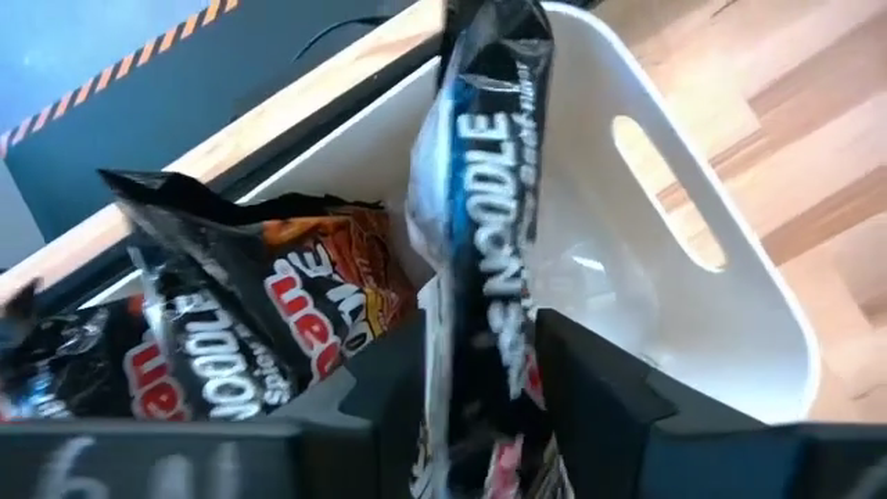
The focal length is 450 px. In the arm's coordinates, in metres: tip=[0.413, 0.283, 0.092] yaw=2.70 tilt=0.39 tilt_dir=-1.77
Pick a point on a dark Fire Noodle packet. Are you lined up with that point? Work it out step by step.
Dark Fire Noodle packet: pixel (477, 208)
Where the gripper would land: (488, 331)
Error right in the picture ≈ -0.002 m
Error up in the picture ≈ 0.027 m
Picture right, in the arm's axes = (cos(yaw), sin(yaw)) = (cos(2.70), sin(2.70)) = (-0.904, 0.427)
Picture up, in the arm's axes = (-sin(yaw), cos(yaw)) = (-0.427, -0.904)
Move = error right × picture right + error up × picture up = -0.002 × (-0.904, 0.427) + 0.027 × (-0.427, -0.904) = (-0.010, -0.025) m
Goal = tip + move = (0.413, 0.283) + (-0.010, -0.025) = (0.403, 0.258) m
Distance to move = √((-0.010)² + (-0.025)²) = 0.027 m
Lined up (within 0.02 m)? 0.027 ≥ 0.02, so no
